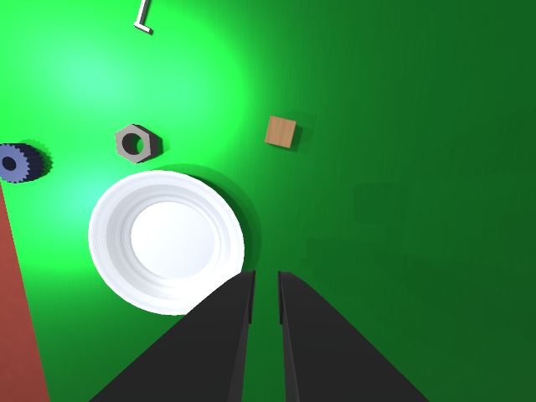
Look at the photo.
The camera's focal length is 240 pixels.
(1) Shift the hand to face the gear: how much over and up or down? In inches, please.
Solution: left by 9.2 inches; up by 2.0 inches
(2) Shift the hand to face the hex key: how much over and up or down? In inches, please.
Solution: left by 4.4 inches; up by 7.0 inches
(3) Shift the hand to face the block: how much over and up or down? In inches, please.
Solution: right by 0.4 inches; up by 3.1 inches
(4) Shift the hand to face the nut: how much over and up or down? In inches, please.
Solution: left by 5.4 inches; up by 2.6 inches
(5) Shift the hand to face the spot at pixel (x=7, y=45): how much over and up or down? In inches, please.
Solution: left by 9.5 inches; up by 6.2 inches
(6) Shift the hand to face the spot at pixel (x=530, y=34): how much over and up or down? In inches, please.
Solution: right by 9.4 inches; up by 6.5 inches
